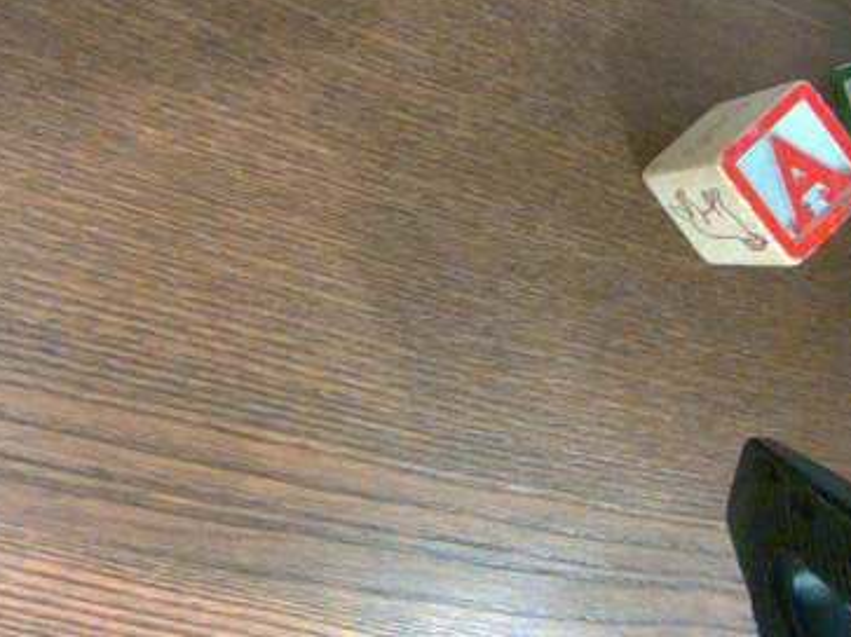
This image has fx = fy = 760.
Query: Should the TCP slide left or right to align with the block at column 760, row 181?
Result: Pretty sure it's right.
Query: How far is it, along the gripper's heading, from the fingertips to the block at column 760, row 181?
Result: Around 77 millimeters to go.
